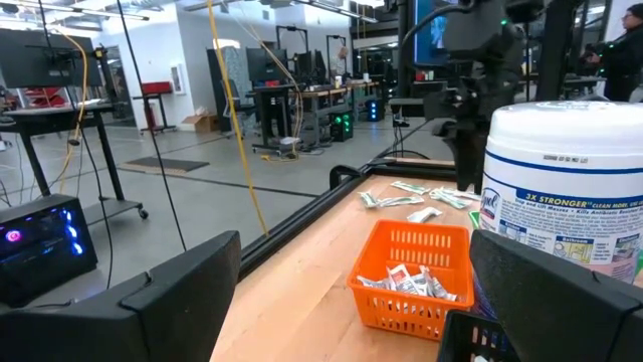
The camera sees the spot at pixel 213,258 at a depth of 9 cm.
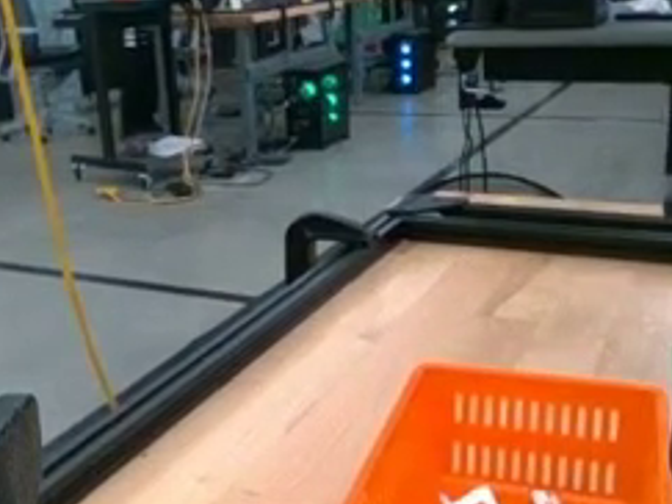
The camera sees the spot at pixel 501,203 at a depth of 80 cm.
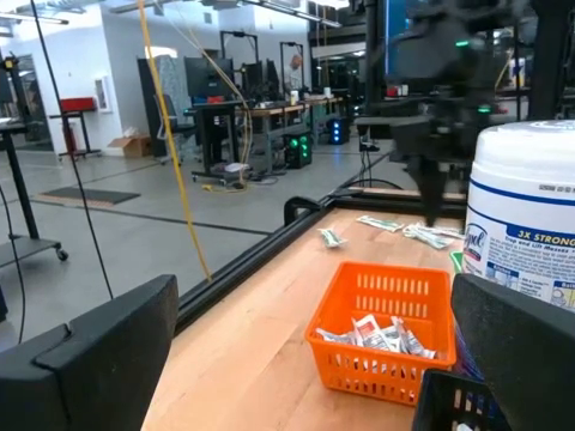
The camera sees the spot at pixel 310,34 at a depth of 506 cm.
